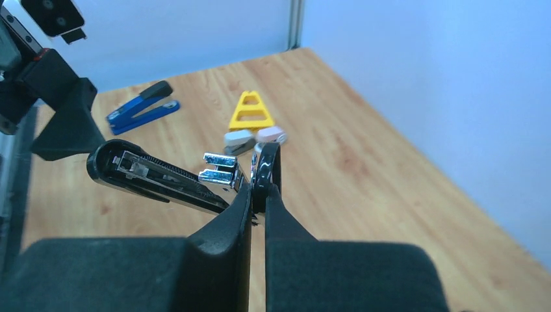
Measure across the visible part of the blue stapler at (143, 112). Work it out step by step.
True span ≈ 5.6 cm
Endpoints: (136, 97), (147, 122)
Apparent span = √((147 − 136)² + (122 − 97)²) = 27 px
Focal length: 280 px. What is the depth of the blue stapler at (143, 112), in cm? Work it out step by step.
Depth = focal length × true span / apparent span = 280 × 5.6 / 27 = 58.1 cm
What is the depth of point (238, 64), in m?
0.767
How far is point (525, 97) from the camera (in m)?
0.381
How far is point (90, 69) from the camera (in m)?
0.674
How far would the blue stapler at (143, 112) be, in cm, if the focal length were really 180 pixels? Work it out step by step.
Depth = focal length × true span / apparent span = 180 × 5.6 / 27 = 37.3 cm
